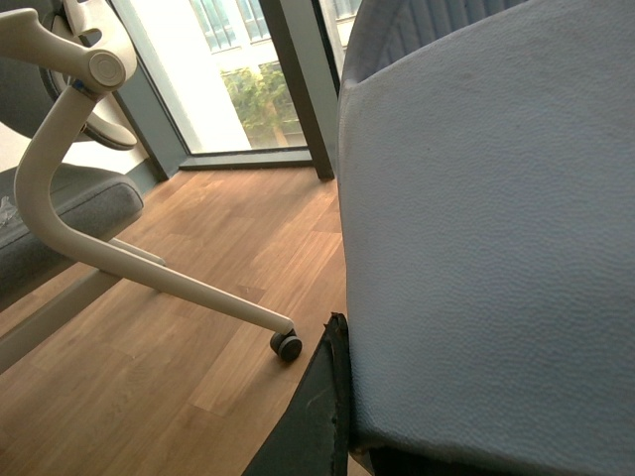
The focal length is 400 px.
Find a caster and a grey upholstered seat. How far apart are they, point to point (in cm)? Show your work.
Caster: at (285, 344), depth ≈ 73.2 cm
Grey upholstered seat: at (486, 163), depth ≈ 6.2 cm
Gap in the image plane ≈ 21.7 cm
Depth gap = 73.2 - 6.2 = 67.0 cm
Straight-line distance = √(gap in the image plane² + depth gap²) = √(21.7² + 67.0²) = 70.4 cm
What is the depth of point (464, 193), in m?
0.06
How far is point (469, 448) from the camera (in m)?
0.06
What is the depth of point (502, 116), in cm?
6.2
